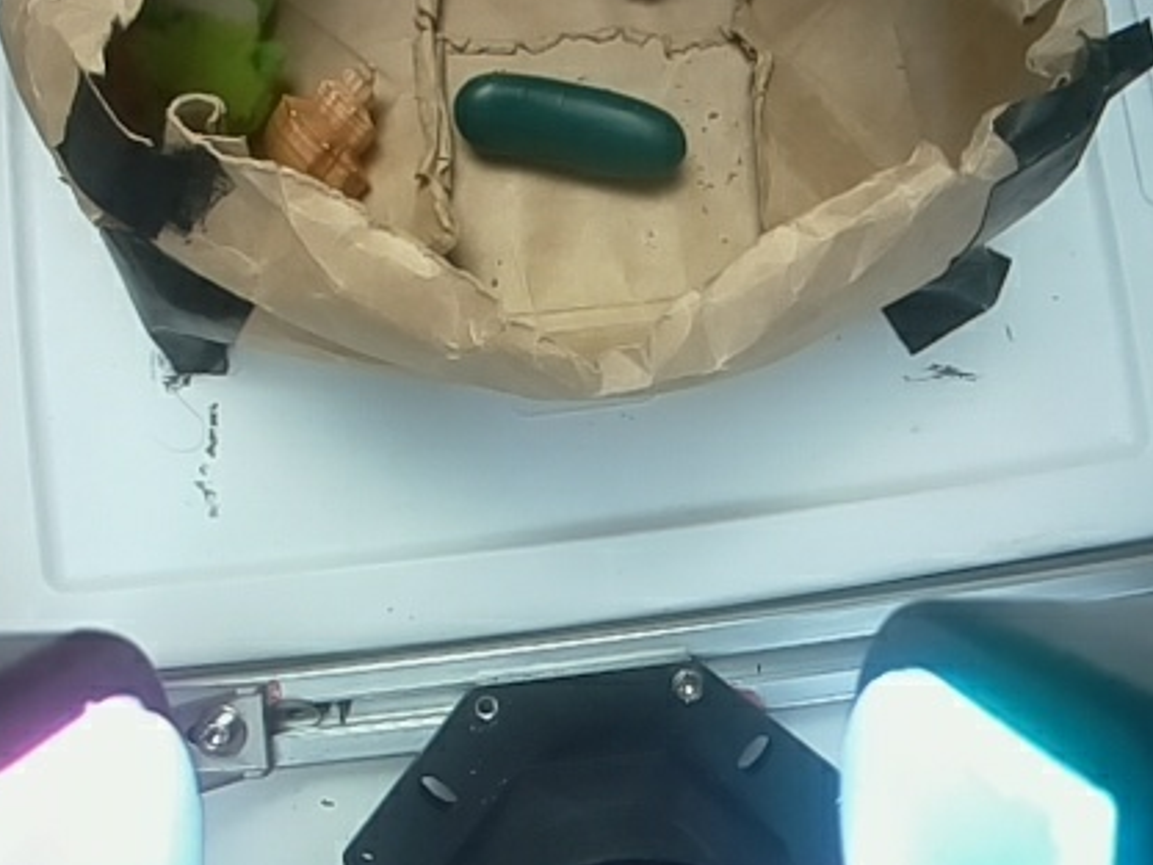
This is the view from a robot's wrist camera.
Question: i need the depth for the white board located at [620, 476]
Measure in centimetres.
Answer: ~29.4 cm

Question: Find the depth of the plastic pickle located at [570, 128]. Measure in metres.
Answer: ~0.285 m

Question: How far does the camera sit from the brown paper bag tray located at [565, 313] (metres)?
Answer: ~0.298 m

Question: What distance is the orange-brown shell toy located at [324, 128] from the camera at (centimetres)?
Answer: ~27.8 cm

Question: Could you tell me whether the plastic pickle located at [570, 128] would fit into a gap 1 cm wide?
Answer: Nope

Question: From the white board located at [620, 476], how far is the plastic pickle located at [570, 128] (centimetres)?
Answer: ~11.2 cm

